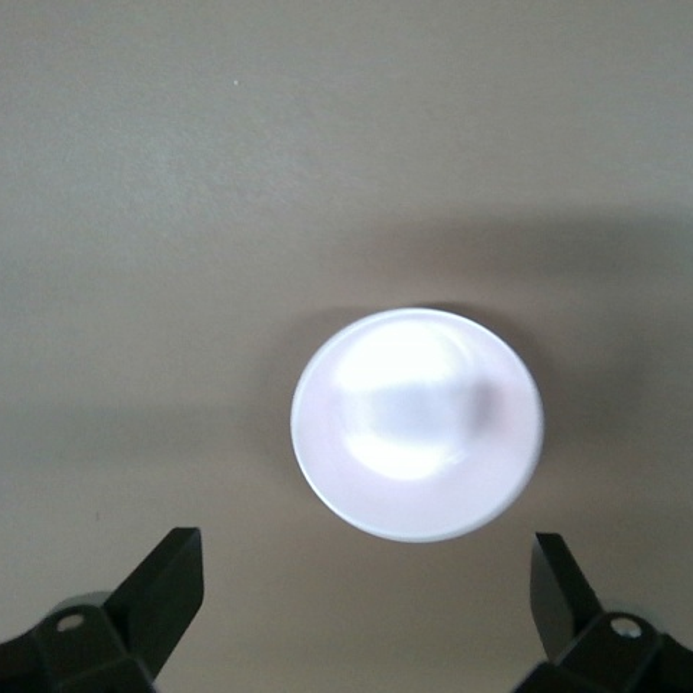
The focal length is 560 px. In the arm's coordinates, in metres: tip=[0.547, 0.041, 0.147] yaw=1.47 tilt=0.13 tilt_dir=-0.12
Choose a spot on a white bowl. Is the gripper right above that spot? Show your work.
White bowl: at (416, 422)
Going straight down, the gripper lands at: (384, 410)
Error right in the picture ≈ 0.018 m
Error up in the picture ≈ -0.007 m
Picture right, in the arm's axes = (cos(yaw), sin(yaw)) = (cos(1.47), sin(1.47)) = (0.101, 0.995)
Picture up, in the arm's axes = (-sin(yaw), cos(yaw)) = (-0.995, 0.101)
Move = error right × picture right + error up × picture up = 0.018 × (0.101, 0.995) + (-0.007) × (-0.995, 0.101) = (0.009, 0.017) m
New position = tip + move = (0.547, 0.041) + (0.009, 0.017) = (0.556, 0.058) m
Distance to move = √(0.009² + 0.017²) = 0.019 m
Lined up (within 0.02 m)? 0.019 < 0.02, so yes
